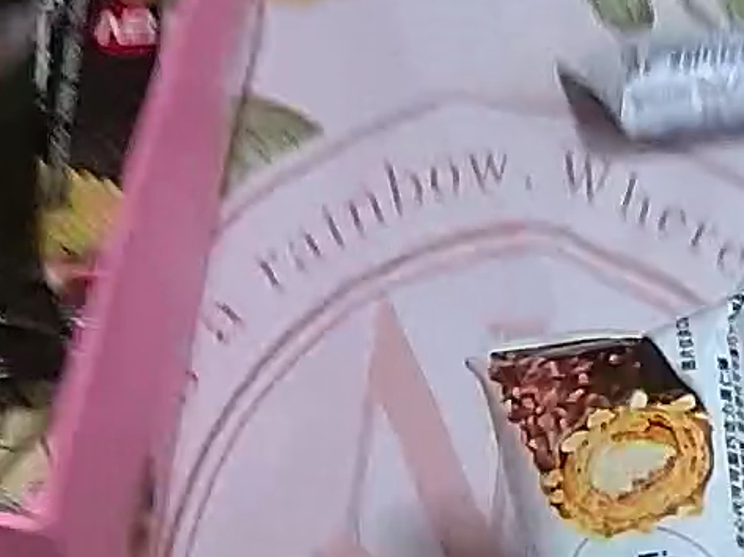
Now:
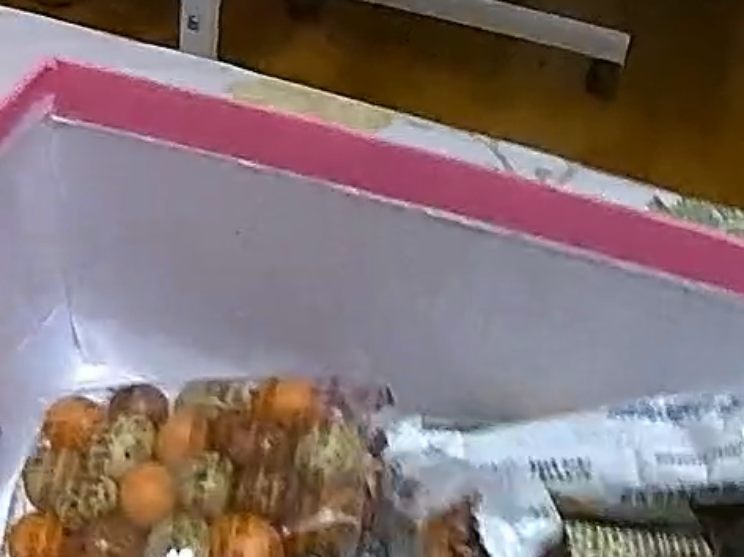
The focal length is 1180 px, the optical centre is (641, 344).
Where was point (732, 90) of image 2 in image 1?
out of view
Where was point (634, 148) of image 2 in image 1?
out of view
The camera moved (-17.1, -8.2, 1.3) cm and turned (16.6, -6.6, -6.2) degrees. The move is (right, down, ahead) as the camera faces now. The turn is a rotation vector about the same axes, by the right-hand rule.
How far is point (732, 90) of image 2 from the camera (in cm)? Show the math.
Match in image 1: out of view, so can't triangulate
Depth by eye: about 132.3 cm
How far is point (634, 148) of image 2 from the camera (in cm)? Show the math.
Match in image 1: out of view, so can't triangulate
Depth by eye: about 120.3 cm
